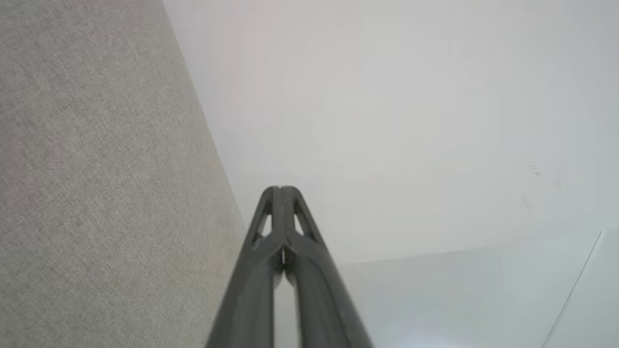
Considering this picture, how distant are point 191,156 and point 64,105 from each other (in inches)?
6.80

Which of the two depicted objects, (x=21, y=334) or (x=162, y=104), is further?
(x=162, y=104)

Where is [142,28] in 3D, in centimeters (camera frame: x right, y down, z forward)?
(-16.6, -14.4, 28.0)

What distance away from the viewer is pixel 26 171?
0.15m

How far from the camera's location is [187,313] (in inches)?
11.35

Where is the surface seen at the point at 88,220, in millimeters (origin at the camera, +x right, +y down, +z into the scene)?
(-141, 30, 187)

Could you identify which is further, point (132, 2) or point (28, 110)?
point (132, 2)

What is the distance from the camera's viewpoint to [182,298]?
284 mm

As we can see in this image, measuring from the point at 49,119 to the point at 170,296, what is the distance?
173 millimetres

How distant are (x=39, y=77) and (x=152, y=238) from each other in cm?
14.3

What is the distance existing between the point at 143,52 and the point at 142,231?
0.17m

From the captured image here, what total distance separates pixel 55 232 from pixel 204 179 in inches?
8.42

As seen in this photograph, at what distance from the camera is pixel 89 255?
0.18 metres

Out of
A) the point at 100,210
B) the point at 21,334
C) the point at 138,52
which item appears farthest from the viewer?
the point at 138,52

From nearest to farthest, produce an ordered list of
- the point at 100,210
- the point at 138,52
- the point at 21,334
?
the point at 21,334
the point at 100,210
the point at 138,52

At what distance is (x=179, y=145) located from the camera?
1.043 ft

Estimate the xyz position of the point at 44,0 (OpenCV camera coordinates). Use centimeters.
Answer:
(-16.8, -11.0, 16.9)

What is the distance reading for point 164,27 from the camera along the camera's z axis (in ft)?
1.10

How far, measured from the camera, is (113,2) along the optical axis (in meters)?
0.24

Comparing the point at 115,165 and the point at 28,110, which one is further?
the point at 115,165

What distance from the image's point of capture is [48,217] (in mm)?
159

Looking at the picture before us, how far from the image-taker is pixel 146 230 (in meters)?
0.24

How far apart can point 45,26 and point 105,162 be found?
9.5 centimetres
